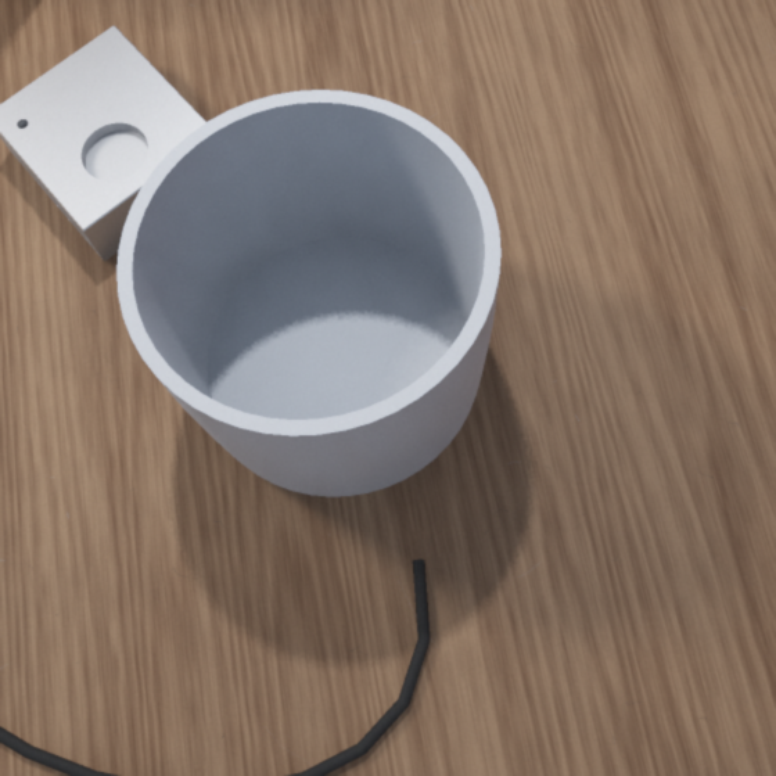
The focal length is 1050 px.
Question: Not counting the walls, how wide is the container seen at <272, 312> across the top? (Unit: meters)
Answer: 0.10

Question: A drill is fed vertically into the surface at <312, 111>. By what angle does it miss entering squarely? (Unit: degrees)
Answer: 89

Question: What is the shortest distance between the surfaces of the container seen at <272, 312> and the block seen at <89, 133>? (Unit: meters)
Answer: 0.04

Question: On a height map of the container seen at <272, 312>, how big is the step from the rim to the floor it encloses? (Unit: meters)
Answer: 0.07

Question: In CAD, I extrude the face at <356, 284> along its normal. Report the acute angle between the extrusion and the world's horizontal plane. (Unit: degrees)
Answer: 90

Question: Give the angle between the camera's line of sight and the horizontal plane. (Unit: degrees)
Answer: 69

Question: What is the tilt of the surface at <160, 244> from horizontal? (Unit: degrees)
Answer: 89

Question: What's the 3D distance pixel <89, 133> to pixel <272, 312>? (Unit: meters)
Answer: 0.09

